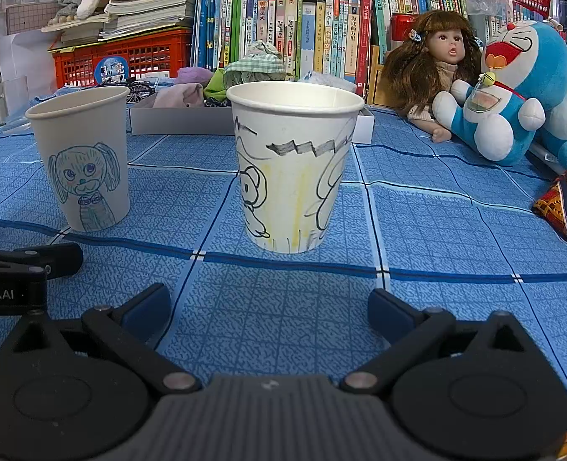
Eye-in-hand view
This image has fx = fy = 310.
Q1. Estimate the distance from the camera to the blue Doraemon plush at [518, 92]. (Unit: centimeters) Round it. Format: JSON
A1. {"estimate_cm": 29}

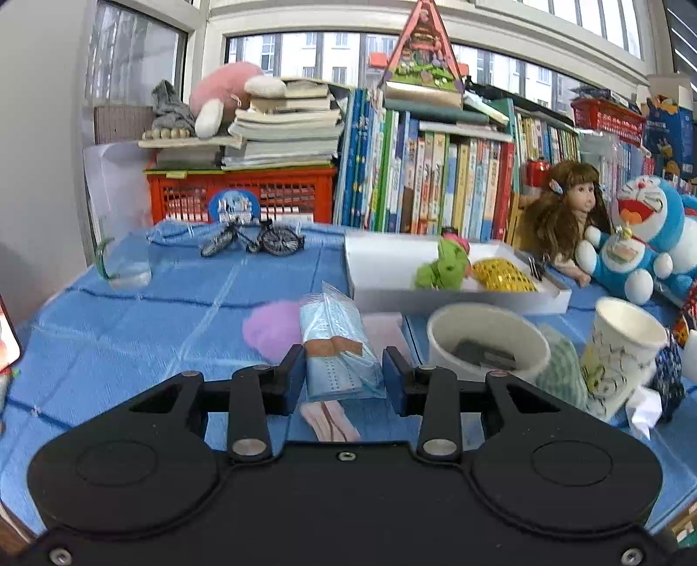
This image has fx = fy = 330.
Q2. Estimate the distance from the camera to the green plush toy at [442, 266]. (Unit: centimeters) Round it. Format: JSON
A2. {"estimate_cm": 38}

